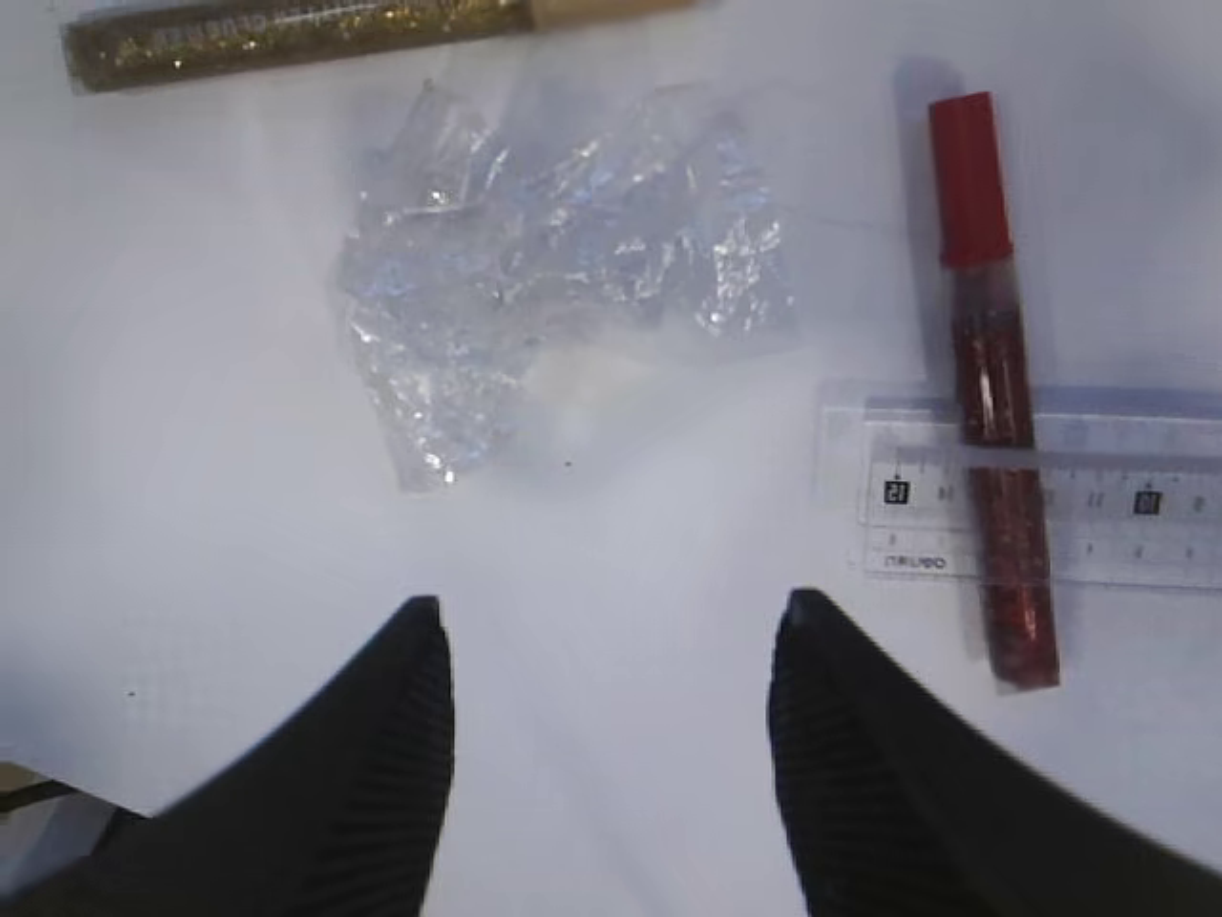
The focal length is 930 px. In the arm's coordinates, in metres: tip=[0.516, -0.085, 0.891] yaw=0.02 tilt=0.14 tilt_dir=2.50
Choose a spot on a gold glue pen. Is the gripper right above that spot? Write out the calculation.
Gold glue pen: at (134, 48)
Going straight down, the gripper lands at: (644, 389)
Error right in the picture: about -0.107 m
Error up in the picture: about 0.071 m
Picture right, in the arm's axes = (cos(yaw), sin(yaw)) = (cos(0.02), sin(0.02)) = (1.000, 0.020)
Picture up, in the arm's axes = (-sin(yaw), cos(yaw)) = (-0.020, 1.000)
Move = error right * picture right + error up * picture up = -0.107 * (1.000, 0.020) + 0.071 * (-0.020, 1.000) = (-0.108, 0.069) m
Target = tip + move = (0.516, -0.085) + (-0.108, 0.069) = (0.408, -0.016) m
Length of the move = sqrt((-0.108)^2 + 0.069^2) = 0.128 m
Lined up (within 0.02 m)? 0.128 >= 0.02, so no
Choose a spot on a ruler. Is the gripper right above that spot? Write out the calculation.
Ruler: at (1131, 482)
Going straight down, the gripper lands at: (644, 389)
Error right in the picture: about 0.102 m
Error up in the picture: about -0.011 m
Picture right, in the arm's axes = (cos(yaw), sin(yaw)) = (cos(0.02), sin(0.02)) = (1.000, 0.020)
Picture up, in the arm's axes = (-sin(yaw), cos(yaw)) = (-0.020, 1.000)
Move = error right * picture right + error up * picture up = 0.102 * (1.000, 0.020) + (-0.011) * (-0.020, 1.000) = (0.102, -0.009) m
Target = tip + move = (0.516, -0.085) + (0.102, -0.009) = (0.618, -0.094) m
Length of the move = sqrt(0.102^2 + (-0.009)^2) = 0.102 m
Lined up (within 0.02 m)? 0.102 >= 0.02, so no
